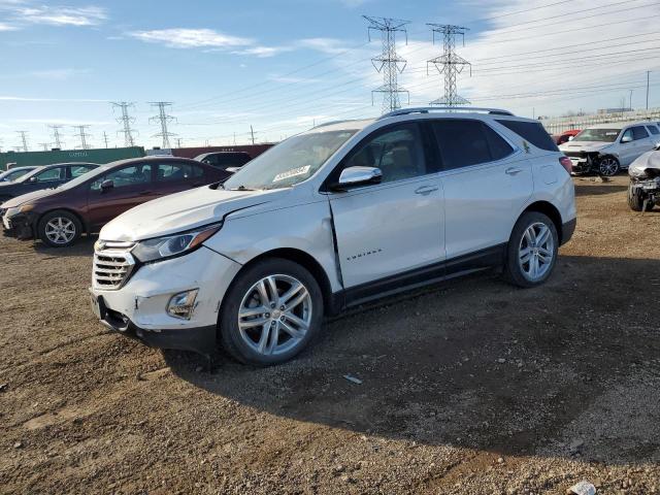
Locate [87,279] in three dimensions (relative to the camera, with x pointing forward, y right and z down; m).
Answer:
(6.98, -3.18, 0.43)

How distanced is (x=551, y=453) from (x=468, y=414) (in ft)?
1.74

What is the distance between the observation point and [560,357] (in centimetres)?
388

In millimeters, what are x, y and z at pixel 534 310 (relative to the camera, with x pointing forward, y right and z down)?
(4855, 1865, 578)

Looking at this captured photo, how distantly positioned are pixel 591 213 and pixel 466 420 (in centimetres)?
833

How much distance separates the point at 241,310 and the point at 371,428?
123 cm

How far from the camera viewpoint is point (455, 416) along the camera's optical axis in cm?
317

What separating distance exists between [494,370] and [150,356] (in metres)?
2.62

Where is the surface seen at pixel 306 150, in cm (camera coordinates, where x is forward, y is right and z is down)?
(472, -21, -86)

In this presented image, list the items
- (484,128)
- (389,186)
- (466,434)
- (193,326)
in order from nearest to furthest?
(466,434) < (193,326) < (389,186) < (484,128)

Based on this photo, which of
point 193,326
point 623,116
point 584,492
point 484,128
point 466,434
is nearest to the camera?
point 584,492

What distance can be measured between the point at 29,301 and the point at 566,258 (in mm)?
6487

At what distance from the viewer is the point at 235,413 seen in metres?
3.33

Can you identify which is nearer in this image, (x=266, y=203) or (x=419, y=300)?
(x=266, y=203)

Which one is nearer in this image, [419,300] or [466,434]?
[466,434]

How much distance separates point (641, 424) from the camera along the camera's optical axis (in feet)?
9.77

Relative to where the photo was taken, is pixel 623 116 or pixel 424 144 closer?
pixel 424 144

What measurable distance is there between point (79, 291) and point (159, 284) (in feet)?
11.3

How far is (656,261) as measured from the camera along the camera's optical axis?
631 cm

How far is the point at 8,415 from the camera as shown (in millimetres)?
3412

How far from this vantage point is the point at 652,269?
598 centimetres

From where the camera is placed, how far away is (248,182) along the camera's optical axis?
15.6ft

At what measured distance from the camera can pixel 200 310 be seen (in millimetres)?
3545
